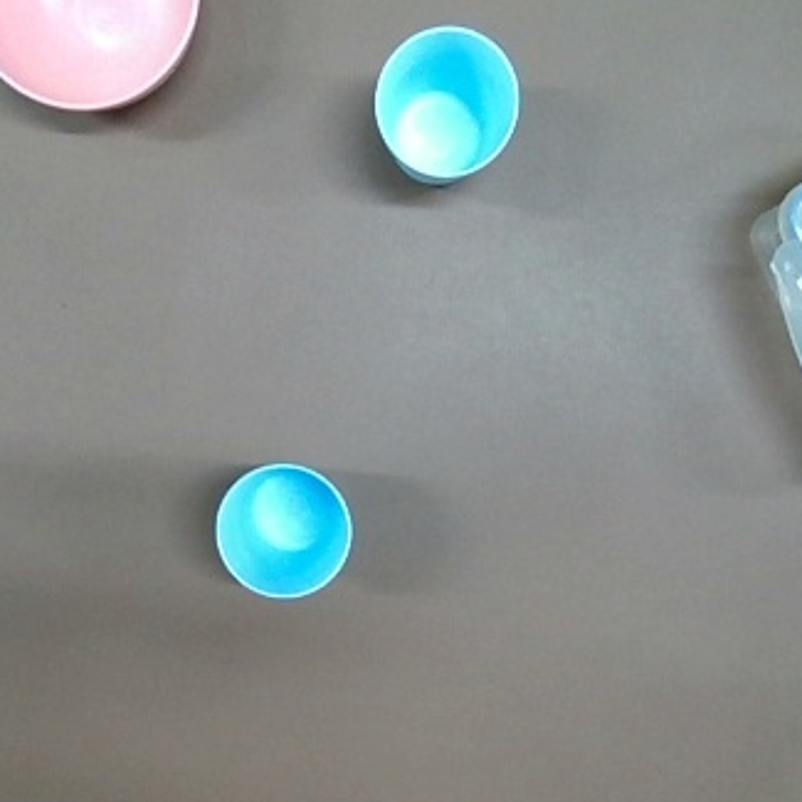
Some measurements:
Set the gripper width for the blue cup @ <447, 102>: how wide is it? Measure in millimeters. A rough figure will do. Best guess: 80 mm.
